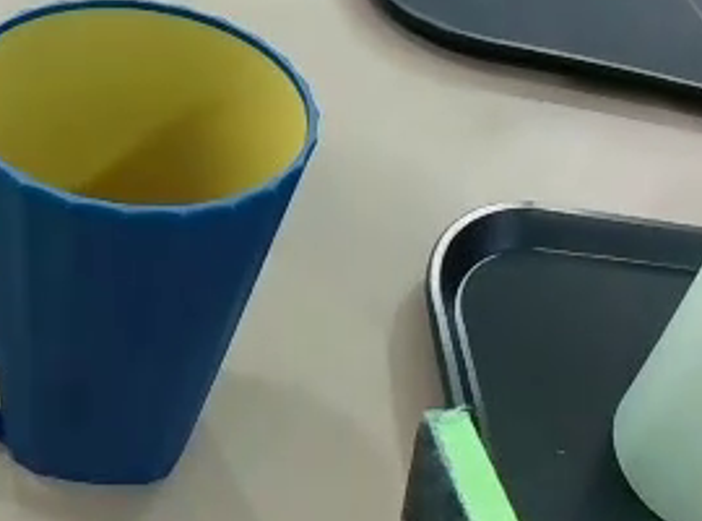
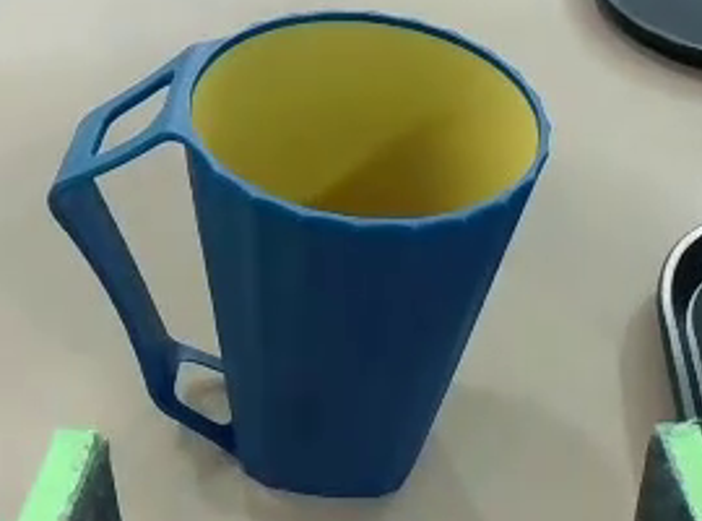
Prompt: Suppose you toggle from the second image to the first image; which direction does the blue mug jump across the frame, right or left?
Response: Left

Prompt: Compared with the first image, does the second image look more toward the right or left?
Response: Left

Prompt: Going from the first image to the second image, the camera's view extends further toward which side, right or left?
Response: Left

